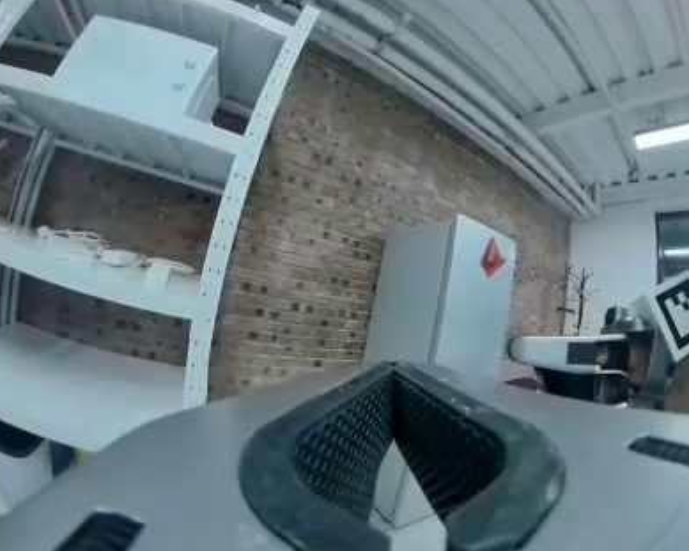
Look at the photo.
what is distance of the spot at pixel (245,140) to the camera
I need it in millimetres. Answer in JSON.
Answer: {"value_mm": 626}
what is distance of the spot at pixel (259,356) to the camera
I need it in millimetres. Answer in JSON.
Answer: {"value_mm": 1366}
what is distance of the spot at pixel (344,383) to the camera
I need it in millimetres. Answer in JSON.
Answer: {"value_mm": 95}
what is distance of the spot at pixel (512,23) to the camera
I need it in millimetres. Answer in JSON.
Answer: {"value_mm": 1033}
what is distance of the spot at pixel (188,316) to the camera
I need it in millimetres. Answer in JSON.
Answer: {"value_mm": 618}
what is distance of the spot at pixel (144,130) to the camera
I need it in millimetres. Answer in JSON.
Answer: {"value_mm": 576}
